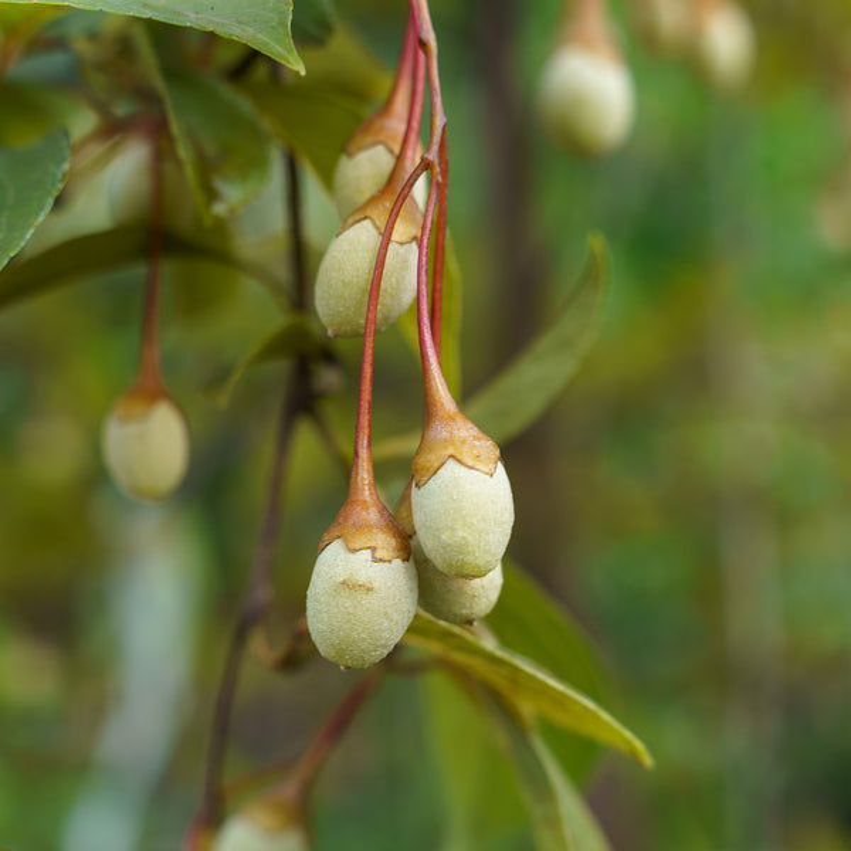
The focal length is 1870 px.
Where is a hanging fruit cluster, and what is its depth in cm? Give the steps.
Position in the image: (450, 447)
Opposite edges: (393, 646), (416, 10)
Size in the image = √((416 - 393)² + (646 - 10)²) = 636 px
Real size ≈ 5.8 cm
Depth = focal length × real size / size in the image = 1870 × 5.8 / 636 = 17.1 cm
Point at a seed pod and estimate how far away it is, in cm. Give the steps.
Position in the image: (362, 585)
Opposite edges: (352, 667), (372, 490)
Size in the image = √((372 - 352)² + (667 - 490)²) = 178 px
Real size ≈ 1.6 cm
Depth = focal length × real size / size in the image = 1870 × 1.6 / 178 = 16.8 cm
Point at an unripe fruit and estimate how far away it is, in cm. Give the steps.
Position in the image: (362, 261)
Opposite edges: (335, 335), (397, 187)
Size in the image = √((397 - 335)² + (335 - 187)²) = 160 px
Real size ≈ 1.5 cm
Depth = focal length × real size / size in the image = 1870 × 1.5 / 160 = 17.5 cm
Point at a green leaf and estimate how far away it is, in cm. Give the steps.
Position in the image: (522, 682)
Opposite edges: (412, 623), (650, 756)
Size in the image = √((650 - 412)² + (756 - 623)²) = 273 px
Real size ≈ 2.8 cm
Depth = focal length × real size / size in the image = 1870 × 2.8 / 273 = 19.2 cm
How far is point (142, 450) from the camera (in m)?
0.225
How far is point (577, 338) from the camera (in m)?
0.223
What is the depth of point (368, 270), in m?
0.175
